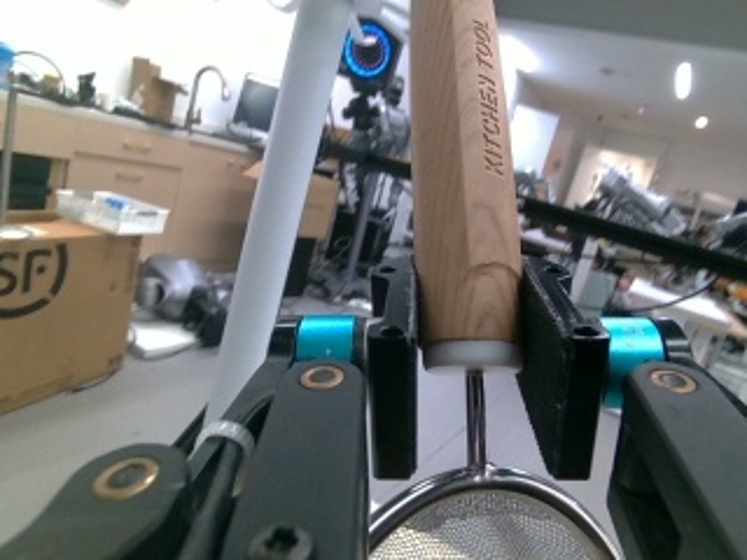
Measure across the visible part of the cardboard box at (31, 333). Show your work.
Physical size ≈ 56.9 cm
Edge pixels: (31, 213), (31, 402)
Size in pixels = 402 − 213 = 189 px
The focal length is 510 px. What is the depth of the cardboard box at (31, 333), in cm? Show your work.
Distance = focal length × physical size / size in pixels = 510 × 56.9 / 189 = 153.5 cm
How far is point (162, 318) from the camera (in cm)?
223.2
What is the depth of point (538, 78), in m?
5.327
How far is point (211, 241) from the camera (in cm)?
303.3
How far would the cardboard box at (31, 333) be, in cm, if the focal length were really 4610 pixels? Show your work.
Distance = focal length × physical size / size in pixels = 4610 × 56.9 / 189 = 1387.9 cm
